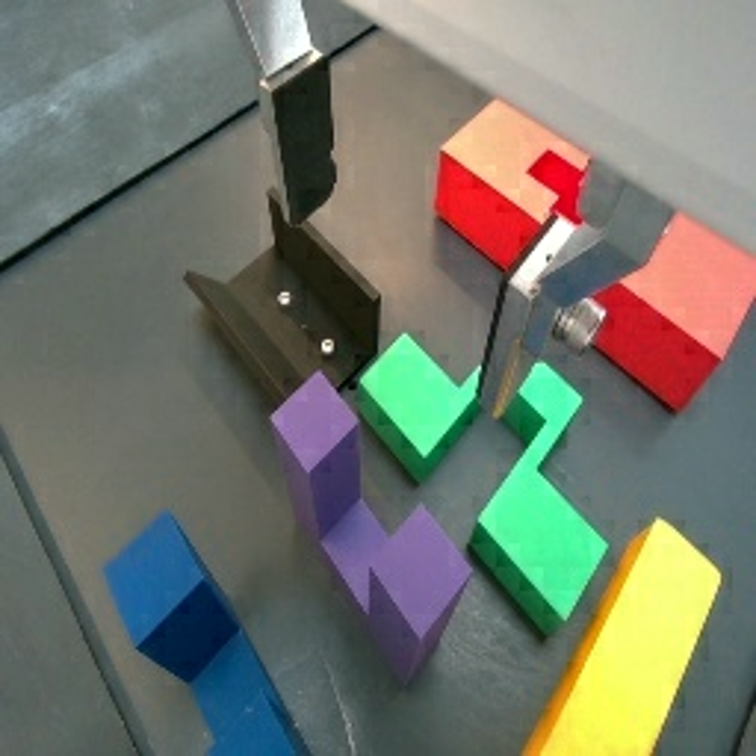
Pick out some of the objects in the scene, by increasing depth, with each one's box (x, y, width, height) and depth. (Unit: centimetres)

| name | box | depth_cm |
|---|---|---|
| blue block | [106, 511, 133, 171] | 17.8 |
| purple block | [369, 505, 103, 177] | 18.3 |
| purple block | [272, 372, 88, 168] | 21.0 |
| yellow block | [526, 520, 195, 236] | 22.1 |
| blue block | [192, 629, 94, 103] | 22.5 |
| purple block | [322, 499, 68, 115] | 25.6 |
| green block | [470, 363, 138, 272] | 26.3 |
| green block | [357, 334, 121, 147] | 29.8 |
| red block | [437, 100, 319, 310] | 36.2 |
| black metal bracket | [186, 189, 195, 213] | 36.4 |

